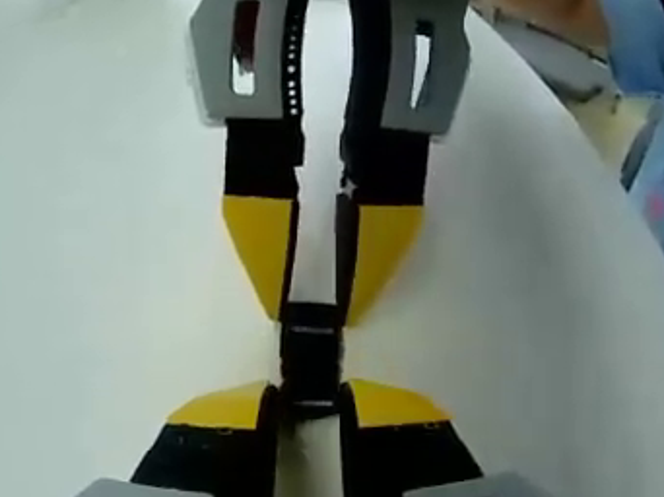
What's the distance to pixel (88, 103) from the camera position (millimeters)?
244 millimeters
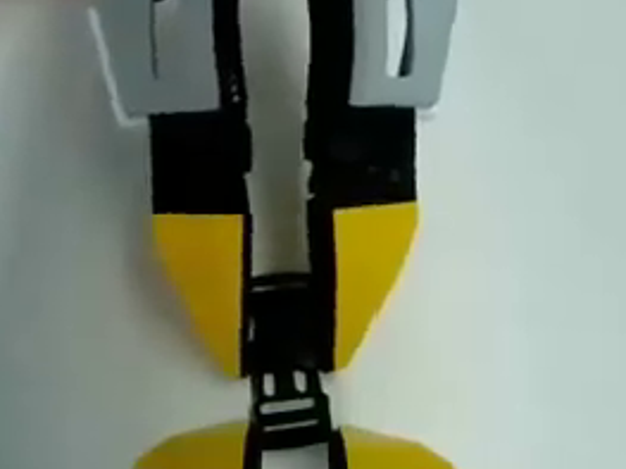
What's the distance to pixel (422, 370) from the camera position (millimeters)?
140 millimeters
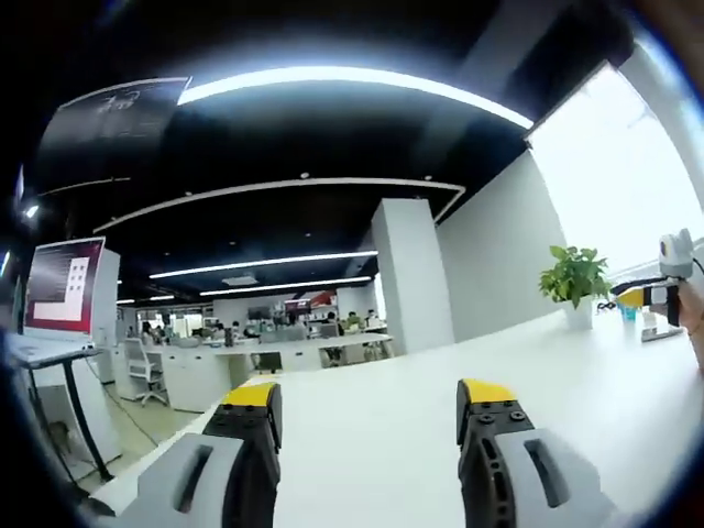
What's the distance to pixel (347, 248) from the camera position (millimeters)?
4379 millimeters
